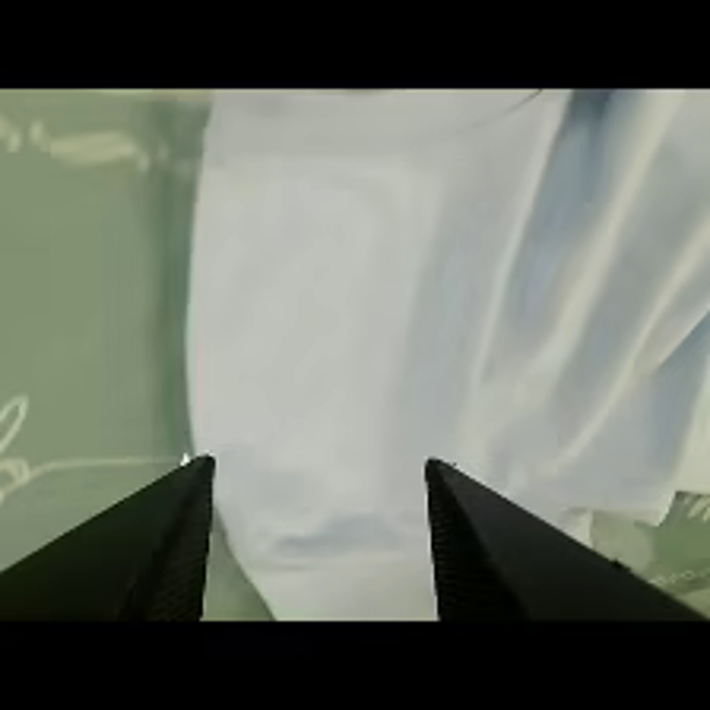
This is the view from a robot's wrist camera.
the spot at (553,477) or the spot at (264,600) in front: spot at (264,600)
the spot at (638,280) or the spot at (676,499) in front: spot at (638,280)
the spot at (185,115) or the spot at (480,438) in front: spot at (185,115)
